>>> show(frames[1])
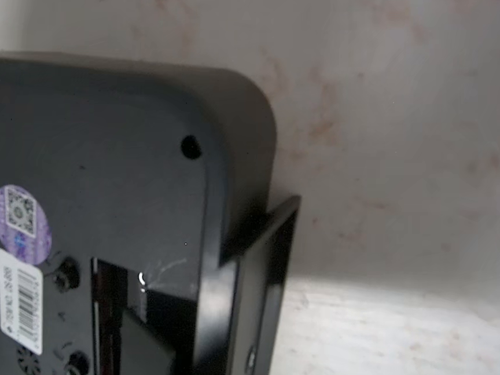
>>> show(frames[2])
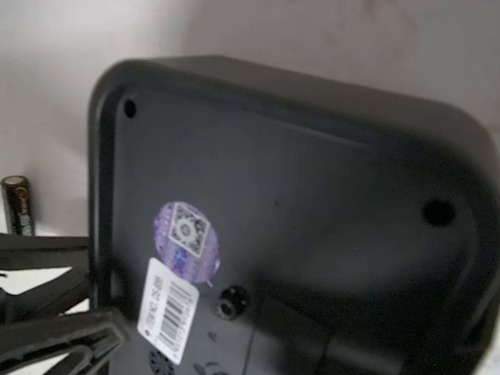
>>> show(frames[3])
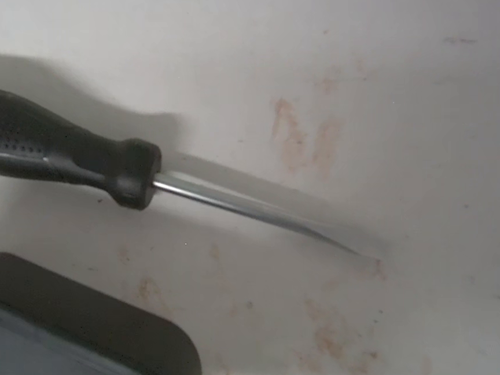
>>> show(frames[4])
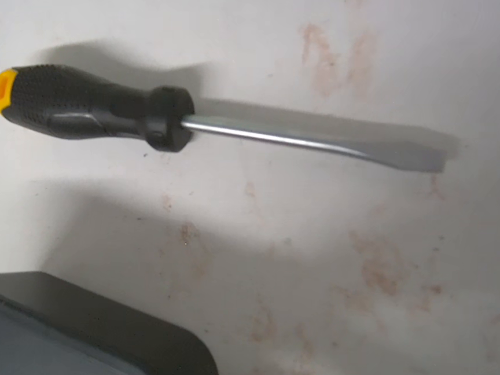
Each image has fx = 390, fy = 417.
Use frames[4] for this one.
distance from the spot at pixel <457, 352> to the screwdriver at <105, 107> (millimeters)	117
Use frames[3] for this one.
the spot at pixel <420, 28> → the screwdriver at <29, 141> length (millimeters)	122
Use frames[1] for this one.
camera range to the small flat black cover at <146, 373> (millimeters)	91
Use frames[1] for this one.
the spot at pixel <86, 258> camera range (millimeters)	95
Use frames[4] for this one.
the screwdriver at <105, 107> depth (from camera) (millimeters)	121
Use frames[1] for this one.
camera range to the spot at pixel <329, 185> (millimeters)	112
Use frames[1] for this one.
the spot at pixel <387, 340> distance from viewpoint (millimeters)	119
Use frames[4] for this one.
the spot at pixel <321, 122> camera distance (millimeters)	123
